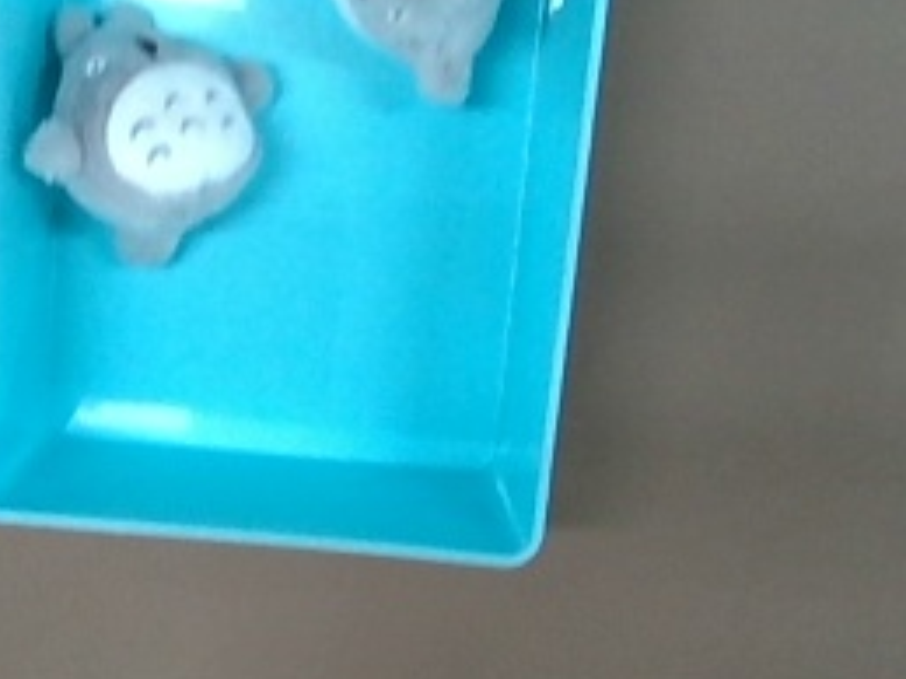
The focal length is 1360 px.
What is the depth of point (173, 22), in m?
0.628
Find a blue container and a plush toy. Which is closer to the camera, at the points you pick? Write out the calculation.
Blue container: at (330, 379), depth ≈ 65.6 cm
Plush toy: at (152, 145), depth ≈ 56.8 cm
Comparison: 56.8 < 65.6
Answer: plush toy
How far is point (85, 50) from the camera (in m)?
0.587
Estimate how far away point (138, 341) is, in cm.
65.9
